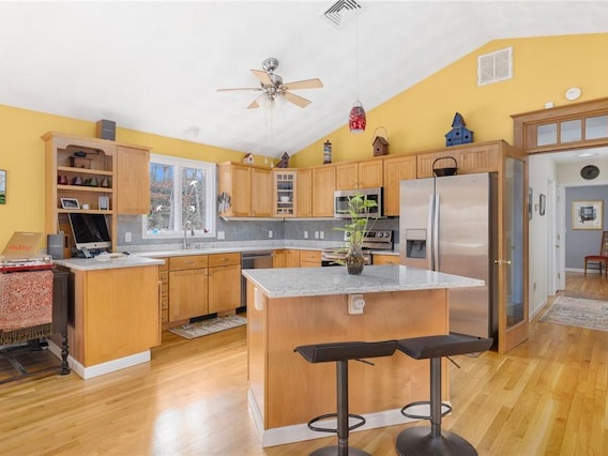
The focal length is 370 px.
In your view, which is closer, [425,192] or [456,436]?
[456,436]

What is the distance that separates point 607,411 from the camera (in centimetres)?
257

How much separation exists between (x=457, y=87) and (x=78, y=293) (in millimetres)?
4797

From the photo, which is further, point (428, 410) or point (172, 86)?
point (172, 86)

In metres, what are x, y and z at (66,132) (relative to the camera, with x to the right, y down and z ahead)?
(-2.56, -1.04, 3.93)

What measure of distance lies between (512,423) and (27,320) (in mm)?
3644

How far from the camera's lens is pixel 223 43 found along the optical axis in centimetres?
349

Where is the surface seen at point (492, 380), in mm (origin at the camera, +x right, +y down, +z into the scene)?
(1572, 1270, 3089)

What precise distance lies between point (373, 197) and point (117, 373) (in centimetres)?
362

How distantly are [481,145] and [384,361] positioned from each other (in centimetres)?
274

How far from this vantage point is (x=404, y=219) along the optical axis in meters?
4.42

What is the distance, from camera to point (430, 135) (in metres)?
4.92

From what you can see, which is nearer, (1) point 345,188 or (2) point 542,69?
(2) point 542,69

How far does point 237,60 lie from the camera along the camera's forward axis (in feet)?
12.3

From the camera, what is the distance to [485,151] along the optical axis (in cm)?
399

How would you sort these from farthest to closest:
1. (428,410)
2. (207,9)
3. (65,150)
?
(65,150) → (207,9) → (428,410)

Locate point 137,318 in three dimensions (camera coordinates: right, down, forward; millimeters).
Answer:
(-1553, 843, 3401)

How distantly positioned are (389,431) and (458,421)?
0.50m

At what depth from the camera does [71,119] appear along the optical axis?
3.96 meters

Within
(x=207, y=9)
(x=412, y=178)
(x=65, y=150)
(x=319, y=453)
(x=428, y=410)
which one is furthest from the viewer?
(x=412, y=178)

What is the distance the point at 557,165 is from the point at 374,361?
7337mm

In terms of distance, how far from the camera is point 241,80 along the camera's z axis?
409 cm

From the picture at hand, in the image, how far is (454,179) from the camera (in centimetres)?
396
